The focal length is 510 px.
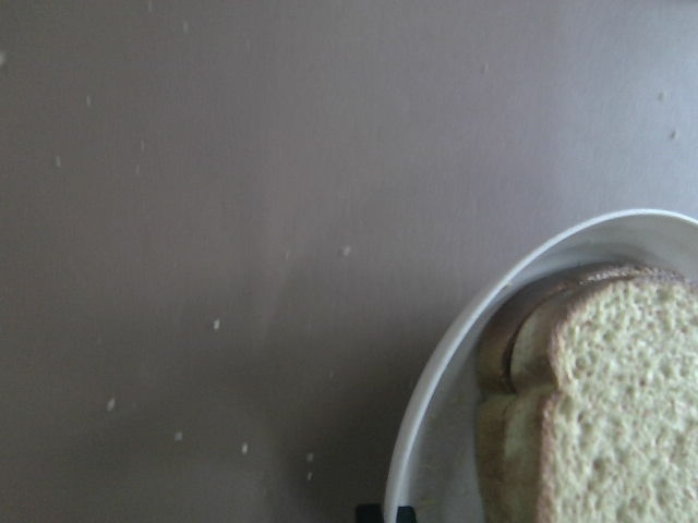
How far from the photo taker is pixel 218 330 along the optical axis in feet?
0.56

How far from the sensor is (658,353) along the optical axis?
15.5 centimetres

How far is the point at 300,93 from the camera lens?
7.20 inches

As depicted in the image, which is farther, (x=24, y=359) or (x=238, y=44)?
(x=238, y=44)

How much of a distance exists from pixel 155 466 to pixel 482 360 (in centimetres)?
11.0

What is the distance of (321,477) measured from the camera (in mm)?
178

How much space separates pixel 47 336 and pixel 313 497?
0.10m

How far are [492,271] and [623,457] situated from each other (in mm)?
82

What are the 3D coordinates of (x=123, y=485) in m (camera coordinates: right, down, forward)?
(-0.070, 0.069, 0.158)

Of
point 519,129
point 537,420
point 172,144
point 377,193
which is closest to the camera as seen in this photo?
point 537,420

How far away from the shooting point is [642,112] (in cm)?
23.7

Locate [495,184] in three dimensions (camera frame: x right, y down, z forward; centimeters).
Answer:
(6.0, -3.3, 20.8)

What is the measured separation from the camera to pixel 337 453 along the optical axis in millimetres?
180

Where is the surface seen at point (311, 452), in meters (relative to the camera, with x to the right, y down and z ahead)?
(-0.013, 0.066, 0.177)

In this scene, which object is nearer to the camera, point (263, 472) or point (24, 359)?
point (24, 359)

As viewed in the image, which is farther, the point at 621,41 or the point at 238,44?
the point at 621,41

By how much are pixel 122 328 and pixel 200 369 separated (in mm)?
28

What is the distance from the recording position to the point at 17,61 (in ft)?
0.51

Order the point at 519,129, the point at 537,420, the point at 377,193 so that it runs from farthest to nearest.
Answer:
1. the point at 519,129
2. the point at 377,193
3. the point at 537,420

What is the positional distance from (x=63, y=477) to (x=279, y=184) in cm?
11.4

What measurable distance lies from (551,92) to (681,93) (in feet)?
0.26

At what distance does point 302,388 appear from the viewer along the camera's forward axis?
17.8 centimetres

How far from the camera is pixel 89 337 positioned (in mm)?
157
